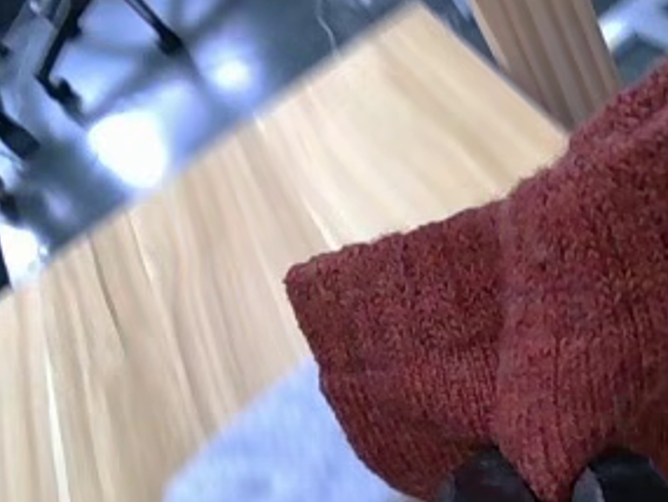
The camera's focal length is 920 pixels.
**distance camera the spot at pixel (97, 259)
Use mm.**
474 mm

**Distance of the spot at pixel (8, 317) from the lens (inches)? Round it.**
19 in

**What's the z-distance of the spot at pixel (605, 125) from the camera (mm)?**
101 mm

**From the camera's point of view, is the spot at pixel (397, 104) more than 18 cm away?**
Yes

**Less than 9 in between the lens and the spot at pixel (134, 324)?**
No

